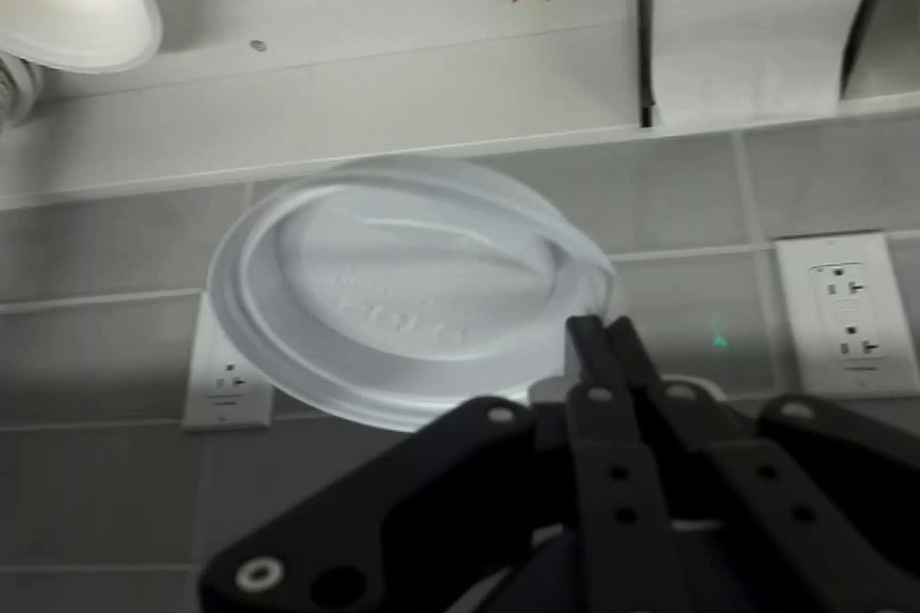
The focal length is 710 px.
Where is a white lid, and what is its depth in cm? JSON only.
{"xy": [411, 277], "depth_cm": 19.0}
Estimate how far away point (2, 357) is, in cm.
60.9
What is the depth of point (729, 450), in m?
0.103
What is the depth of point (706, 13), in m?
0.434
